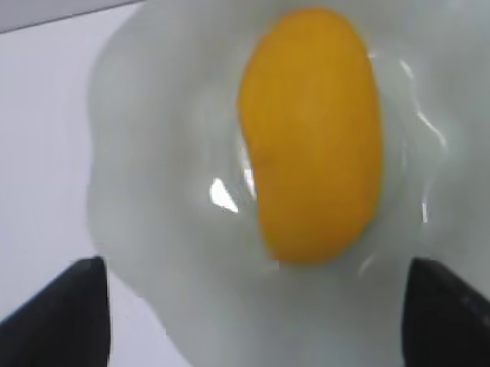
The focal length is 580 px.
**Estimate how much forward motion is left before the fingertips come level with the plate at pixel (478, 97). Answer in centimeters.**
Approximately 15.9 centimeters.

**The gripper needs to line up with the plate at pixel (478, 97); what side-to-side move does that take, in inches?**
4.2 inches right.

